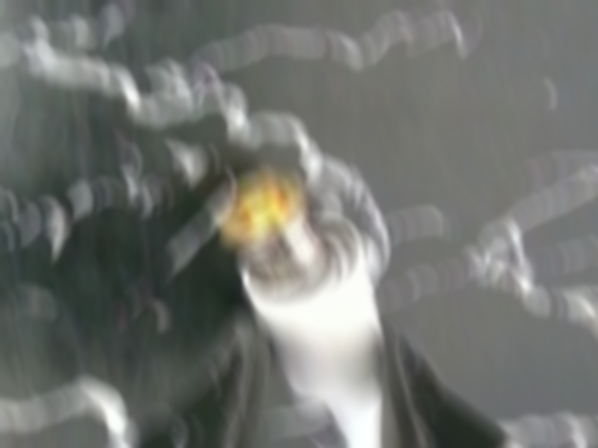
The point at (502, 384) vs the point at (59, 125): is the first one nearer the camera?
no
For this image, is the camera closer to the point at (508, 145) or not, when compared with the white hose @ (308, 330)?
no
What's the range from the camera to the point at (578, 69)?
Approximately 6.6 in.
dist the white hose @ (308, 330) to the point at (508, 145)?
Just about 2.5 in.
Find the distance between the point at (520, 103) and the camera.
Maybe 6.5 in.
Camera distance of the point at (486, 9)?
6.1 in.
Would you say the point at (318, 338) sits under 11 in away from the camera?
yes
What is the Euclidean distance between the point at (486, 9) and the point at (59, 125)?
Somewhere around 3.3 in.
